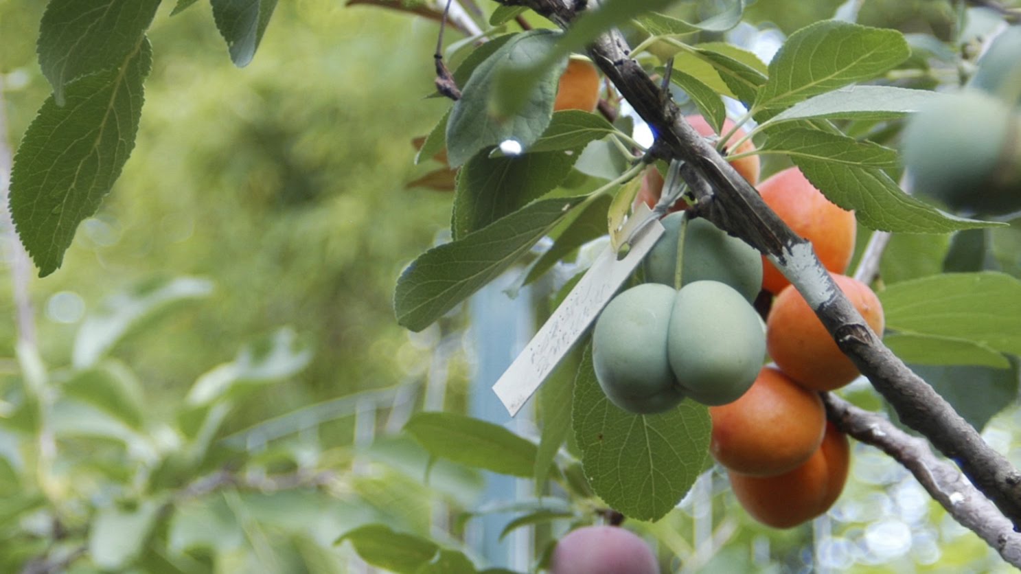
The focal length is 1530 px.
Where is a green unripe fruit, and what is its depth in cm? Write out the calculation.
Pixel: (636, 350)
Opposite edges: (635, 287), (638, 412)
Apparent span = √((638 - 635)² + (412 - 287)²) = 125 px
Actual span ≈ 3.6 cm
Distance = focal length · actual span / apparent span = 1530 · 3.6 / 125 = 44.1 cm
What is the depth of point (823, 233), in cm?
56.7
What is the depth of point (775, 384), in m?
0.545
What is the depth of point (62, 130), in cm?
50.3
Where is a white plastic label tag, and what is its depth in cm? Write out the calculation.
Pixel: (575, 314)
Opposite edges: (503, 404), (652, 221)
Apparent span = √((652 - 503)² + (404 - 221)²) = 236 px
Actual span ≈ 7.3 cm
Distance = focal length · actual span / apparent span = 1530 · 7.3 / 236 = 47.3 cm
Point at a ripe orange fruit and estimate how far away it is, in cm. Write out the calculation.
Pixel: (807, 223)
Opposite edges: (782, 171), (833, 272)
Apparent span = √((833 - 782)² + (272 - 171)²) = 113 px
Actual span ≈ 4.2 cm
Distance = focal length · actual span / apparent span = 1530 · 4.2 / 113 = 56.9 cm
